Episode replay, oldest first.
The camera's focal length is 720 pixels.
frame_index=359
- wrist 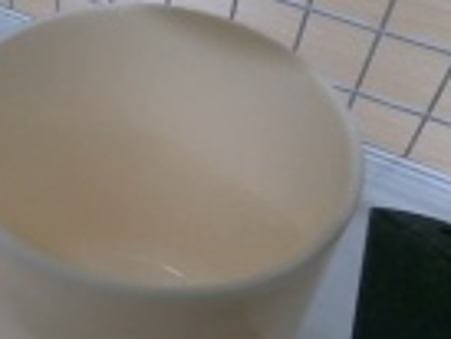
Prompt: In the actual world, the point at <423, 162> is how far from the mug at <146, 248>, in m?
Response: 0.157m

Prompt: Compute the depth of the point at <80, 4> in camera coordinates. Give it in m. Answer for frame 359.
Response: 0.347m

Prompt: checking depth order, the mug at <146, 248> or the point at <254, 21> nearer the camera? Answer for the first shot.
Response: The mug at <146, 248>

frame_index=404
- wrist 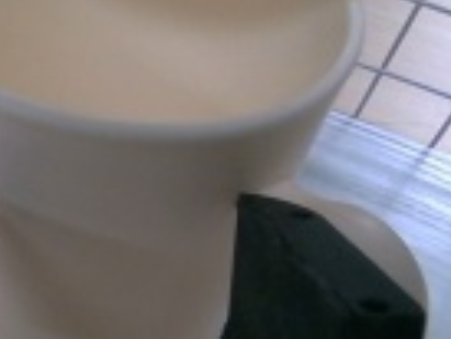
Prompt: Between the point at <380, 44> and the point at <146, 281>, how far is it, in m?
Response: 0.239m

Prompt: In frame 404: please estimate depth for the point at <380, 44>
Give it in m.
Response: 0.324m

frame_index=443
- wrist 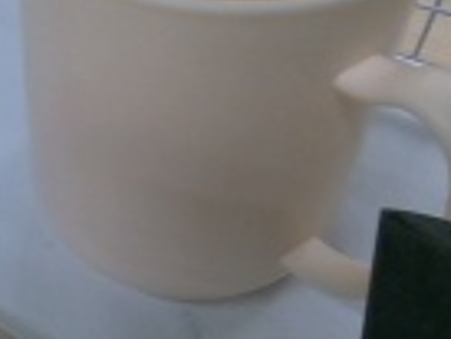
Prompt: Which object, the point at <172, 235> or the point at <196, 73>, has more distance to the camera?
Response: The point at <172, 235>

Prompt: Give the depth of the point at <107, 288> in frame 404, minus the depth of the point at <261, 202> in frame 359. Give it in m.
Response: -0.063m

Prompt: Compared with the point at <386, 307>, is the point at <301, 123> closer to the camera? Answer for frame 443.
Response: No

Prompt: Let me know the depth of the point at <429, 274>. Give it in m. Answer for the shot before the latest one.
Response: 0.218m

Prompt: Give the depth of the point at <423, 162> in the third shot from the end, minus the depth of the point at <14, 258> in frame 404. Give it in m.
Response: 0.207m

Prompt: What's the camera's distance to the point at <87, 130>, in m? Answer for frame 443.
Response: 0.149m

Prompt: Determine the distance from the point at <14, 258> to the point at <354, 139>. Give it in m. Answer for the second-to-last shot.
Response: 0.166m

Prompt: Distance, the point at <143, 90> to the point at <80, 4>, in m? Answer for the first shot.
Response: 0.194m

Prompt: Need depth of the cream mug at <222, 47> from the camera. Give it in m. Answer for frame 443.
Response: 0.124m

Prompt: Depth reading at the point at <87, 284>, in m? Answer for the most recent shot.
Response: 0.186m

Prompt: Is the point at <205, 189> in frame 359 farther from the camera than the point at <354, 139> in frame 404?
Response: No

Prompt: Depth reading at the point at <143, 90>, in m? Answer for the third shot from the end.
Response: 0.170m

